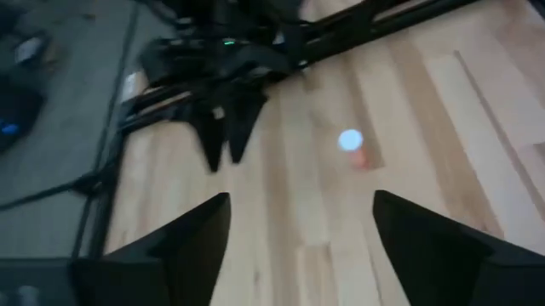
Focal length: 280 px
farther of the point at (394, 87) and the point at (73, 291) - the point at (394, 87)
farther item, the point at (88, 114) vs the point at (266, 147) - the point at (88, 114)
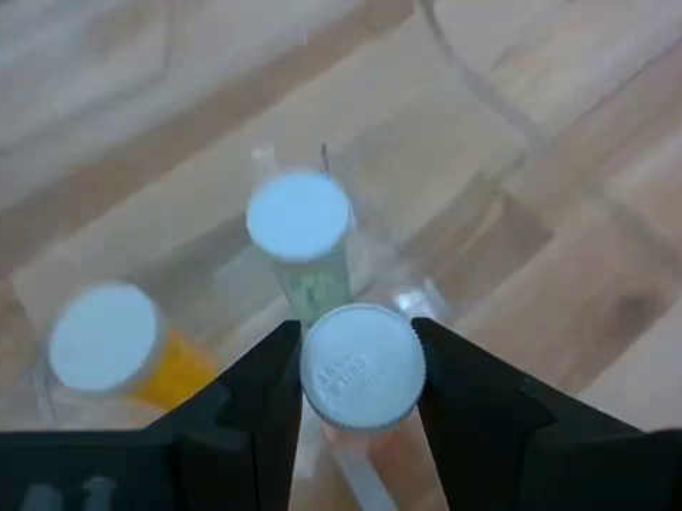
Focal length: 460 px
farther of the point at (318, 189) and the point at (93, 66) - the point at (93, 66)
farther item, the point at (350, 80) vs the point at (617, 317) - the point at (350, 80)
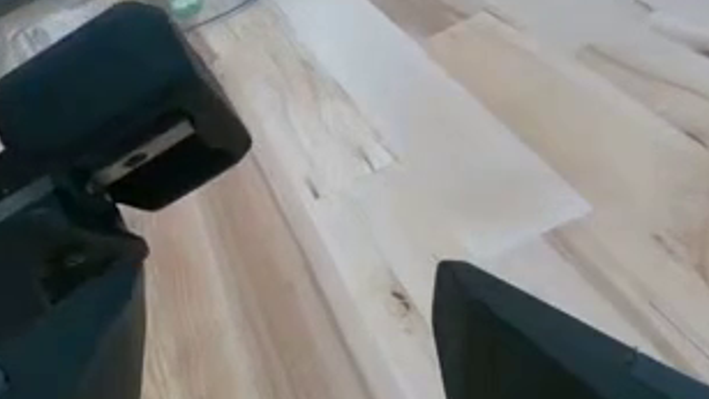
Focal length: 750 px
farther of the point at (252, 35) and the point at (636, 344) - the point at (252, 35)
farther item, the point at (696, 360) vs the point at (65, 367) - the point at (696, 360)
